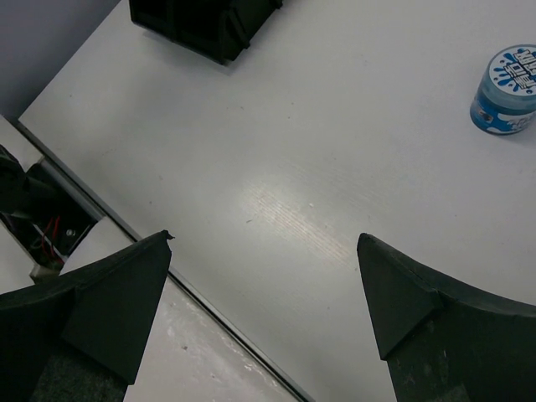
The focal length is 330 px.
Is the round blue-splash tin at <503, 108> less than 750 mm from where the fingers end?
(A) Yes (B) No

A

